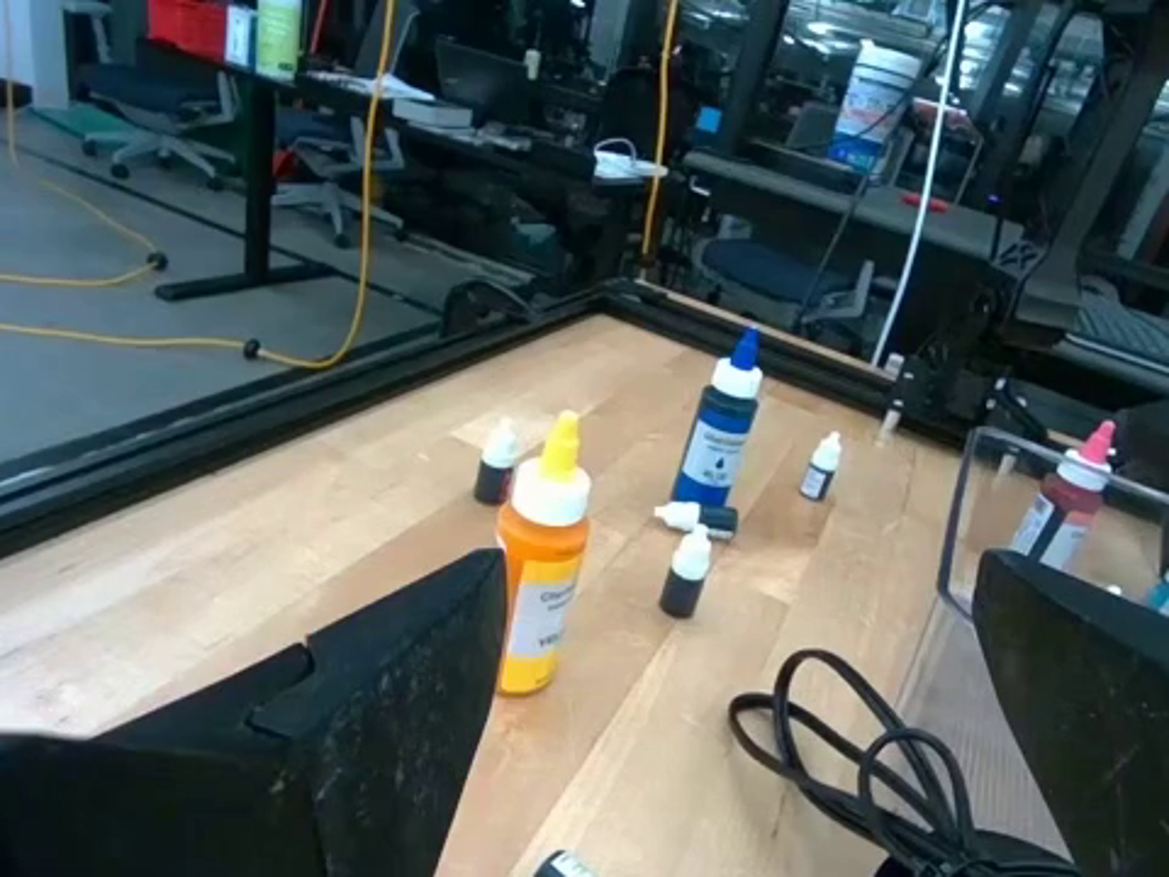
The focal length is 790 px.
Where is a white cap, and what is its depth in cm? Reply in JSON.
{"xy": [695, 551], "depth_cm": 39.7}
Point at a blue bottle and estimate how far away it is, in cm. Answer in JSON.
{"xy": [726, 410], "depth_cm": 45.0}
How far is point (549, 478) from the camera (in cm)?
29.1
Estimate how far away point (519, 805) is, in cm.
27.9
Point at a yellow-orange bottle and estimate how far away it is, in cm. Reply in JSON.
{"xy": [541, 524], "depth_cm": 29.3}
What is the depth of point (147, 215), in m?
3.140
